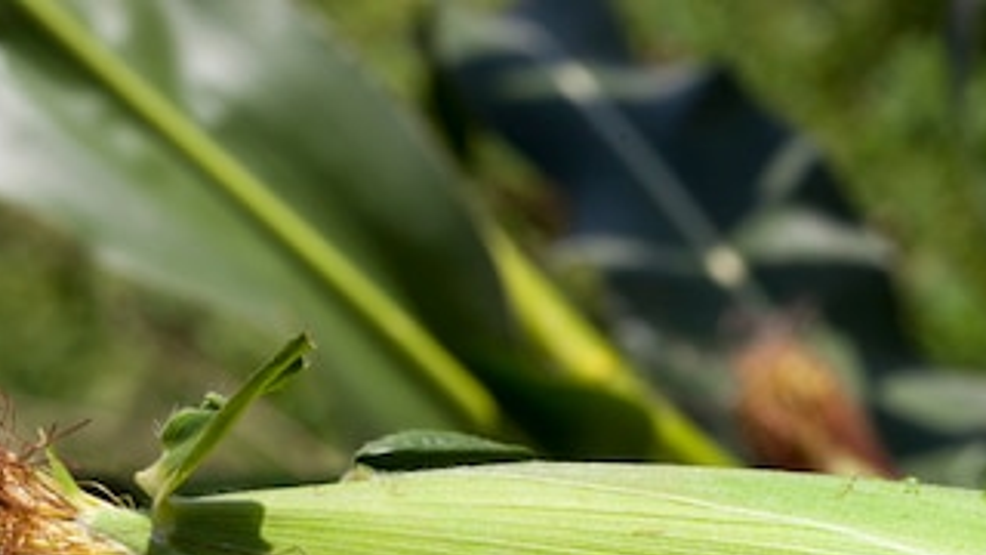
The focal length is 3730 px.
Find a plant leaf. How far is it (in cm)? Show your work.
Location: (214, 423)
Opposite edges: (143, 488), (309, 340)
Apparent span = sqrt((309 - 143)^2 + (488 - 340)^2) = 222 px
Physical span: about 3.1 cm
Depth = focal length * physical span / apparent span = 3730 * 3.1 / 222 = 52.1 cm
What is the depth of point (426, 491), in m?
0.513
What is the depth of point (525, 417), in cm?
89.3
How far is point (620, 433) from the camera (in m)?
0.873
